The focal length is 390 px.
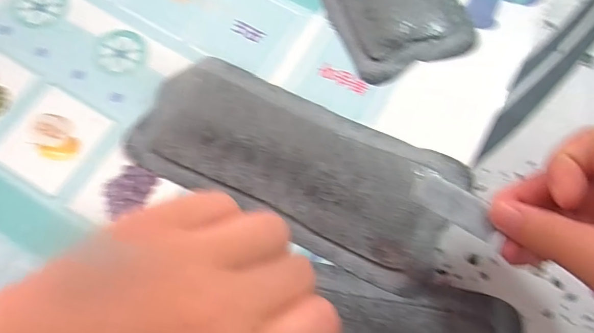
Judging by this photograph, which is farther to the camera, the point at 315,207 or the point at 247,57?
the point at 247,57

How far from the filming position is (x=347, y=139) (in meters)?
0.273

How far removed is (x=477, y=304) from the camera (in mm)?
248

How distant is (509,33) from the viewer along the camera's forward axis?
29.7 centimetres

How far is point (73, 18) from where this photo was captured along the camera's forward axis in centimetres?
31.3

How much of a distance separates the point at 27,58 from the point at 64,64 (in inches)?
1.13

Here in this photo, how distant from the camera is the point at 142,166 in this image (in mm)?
282

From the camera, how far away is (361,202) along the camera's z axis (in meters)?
0.258

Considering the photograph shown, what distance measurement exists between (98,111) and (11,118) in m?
0.061

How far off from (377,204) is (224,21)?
189mm

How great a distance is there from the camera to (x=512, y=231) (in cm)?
20.1

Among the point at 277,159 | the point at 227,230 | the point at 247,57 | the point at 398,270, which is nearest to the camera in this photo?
the point at 227,230

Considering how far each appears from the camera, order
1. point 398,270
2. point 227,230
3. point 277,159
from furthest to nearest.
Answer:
point 277,159 > point 398,270 > point 227,230

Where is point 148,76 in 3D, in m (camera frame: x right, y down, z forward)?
(-0.113, -0.069, 0.301)

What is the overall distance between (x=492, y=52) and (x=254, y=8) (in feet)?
0.616

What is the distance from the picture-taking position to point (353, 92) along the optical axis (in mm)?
295

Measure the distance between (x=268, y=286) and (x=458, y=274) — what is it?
0.559 feet

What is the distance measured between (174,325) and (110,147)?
0.645ft

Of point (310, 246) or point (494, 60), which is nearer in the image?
point (310, 246)

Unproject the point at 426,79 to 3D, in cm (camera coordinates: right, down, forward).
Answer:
(9.7, -6.5, 29.2)

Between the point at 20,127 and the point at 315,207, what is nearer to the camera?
the point at 315,207

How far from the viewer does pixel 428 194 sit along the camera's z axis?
21.6 cm

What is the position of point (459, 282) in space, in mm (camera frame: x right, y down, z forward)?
(107, 77, 260)
